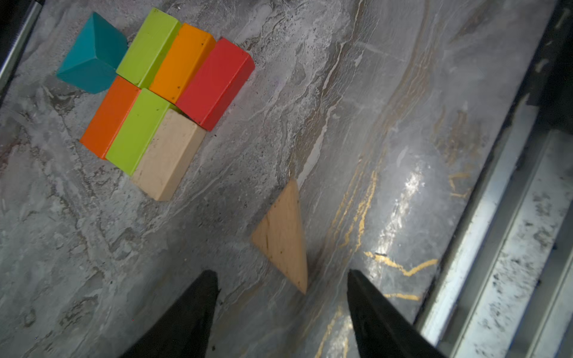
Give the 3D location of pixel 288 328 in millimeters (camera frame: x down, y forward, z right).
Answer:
(95, 128, 4)

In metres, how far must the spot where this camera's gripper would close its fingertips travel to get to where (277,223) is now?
0.027

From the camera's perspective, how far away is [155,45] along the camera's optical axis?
158mm

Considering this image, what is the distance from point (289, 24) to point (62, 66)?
181 mm

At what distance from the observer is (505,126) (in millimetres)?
120

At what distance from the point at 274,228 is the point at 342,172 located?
0.058 meters

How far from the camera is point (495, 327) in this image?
0.358ft

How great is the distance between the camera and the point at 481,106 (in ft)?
0.406

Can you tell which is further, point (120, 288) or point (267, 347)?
point (120, 288)

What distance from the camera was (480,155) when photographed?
0.120 m

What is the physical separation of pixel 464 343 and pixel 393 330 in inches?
3.73

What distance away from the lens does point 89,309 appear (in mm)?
156

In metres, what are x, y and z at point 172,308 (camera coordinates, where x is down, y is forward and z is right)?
(0.046, 0.071, -0.039)

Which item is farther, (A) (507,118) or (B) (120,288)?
(B) (120,288)

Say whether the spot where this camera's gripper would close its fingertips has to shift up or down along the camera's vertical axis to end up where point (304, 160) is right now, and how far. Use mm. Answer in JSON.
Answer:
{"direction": "up", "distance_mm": 56}

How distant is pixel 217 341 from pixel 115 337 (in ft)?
0.267

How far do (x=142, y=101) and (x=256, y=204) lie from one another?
0.376ft

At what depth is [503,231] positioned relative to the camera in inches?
4.48

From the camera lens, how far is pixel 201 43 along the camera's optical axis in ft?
0.490

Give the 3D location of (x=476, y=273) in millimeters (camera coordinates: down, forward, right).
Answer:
(56, 114, 111)

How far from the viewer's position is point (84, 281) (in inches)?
6.29

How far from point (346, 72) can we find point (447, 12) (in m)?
0.075

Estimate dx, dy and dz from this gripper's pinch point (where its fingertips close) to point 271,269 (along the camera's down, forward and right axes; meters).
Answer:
(0.013, 0.040, -0.008)

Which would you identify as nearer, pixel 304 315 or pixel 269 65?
pixel 304 315

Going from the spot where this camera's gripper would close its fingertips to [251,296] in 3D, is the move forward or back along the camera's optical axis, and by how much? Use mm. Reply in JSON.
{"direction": "forward", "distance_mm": 40}
